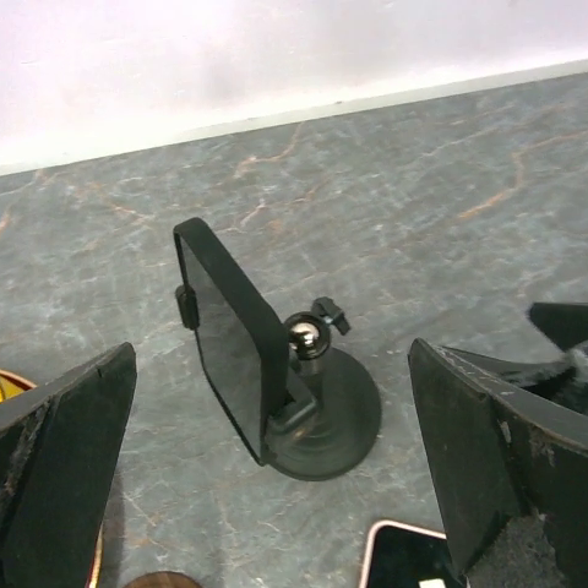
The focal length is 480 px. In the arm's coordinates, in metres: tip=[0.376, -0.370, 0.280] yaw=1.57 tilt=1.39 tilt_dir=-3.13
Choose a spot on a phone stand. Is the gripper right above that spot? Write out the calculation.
Phone stand: pixel (335, 423)
Spot straight below the gripper: (281, 412)
Offset right in the picture ≈ 0.034 m
Offset up in the picture ≈ 0.040 m (measured parallel to the ground, though from here the point appears below the landing spot)
Picture right, in the arm's axes = (cos(yaw), sin(yaw)) = (cos(1.57), sin(1.57)) = (0.001, 1.000)
Picture up, in the arm's axes = (-sin(yaw), cos(yaw)) = (-1.000, 0.001)
Move = offset right × picture right + offset up × picture up = 0.034 × (0.001, 1.000) + 0.040 × (-1.000, 0.001) = (-0.040, 0.034) m
New position = tip + move = (0.376, -0.370) + (-0.040, 0.034) = (0.336, -0.336) m
Distance to move = √((-0.040)² + 0.034²) = 0.052 m
Lined up (within 0.02 m)? 0.052 ≥ 0.02, so no
